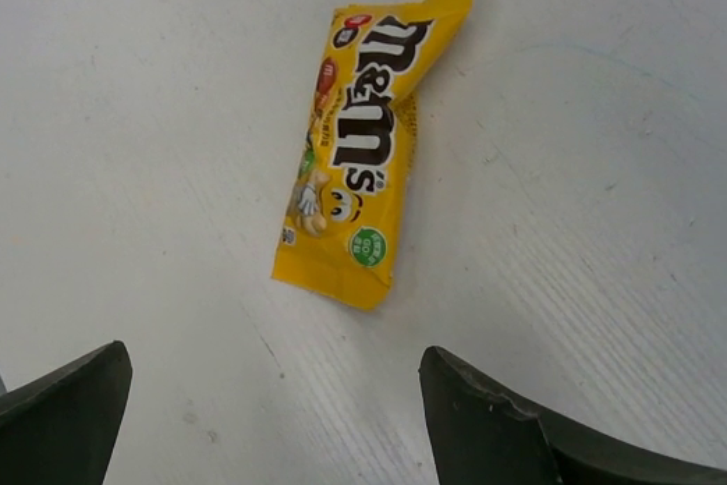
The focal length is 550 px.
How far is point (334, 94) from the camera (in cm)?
22.5
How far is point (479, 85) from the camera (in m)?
0.229
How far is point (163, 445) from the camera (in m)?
0.278
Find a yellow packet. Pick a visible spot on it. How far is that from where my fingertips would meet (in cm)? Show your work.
Where the fingertips would meet: pixel (274, 359), depth ≈ 14.9 cm
Yellow packet: pixel (339, 241), depth ≈ 22.6 cm
Ahead = object depth - fingertip depth = 22.6 - 14.9 = 7.7 cm
Right of the fingertips ≈ 2.4 cm
Down from the fingertips ≈ -4.0 cm
Straight-line distance = √(ahead² + right² + down²) = √(7.7² + 2.4² + (-4.0)²) = 9.0 cm
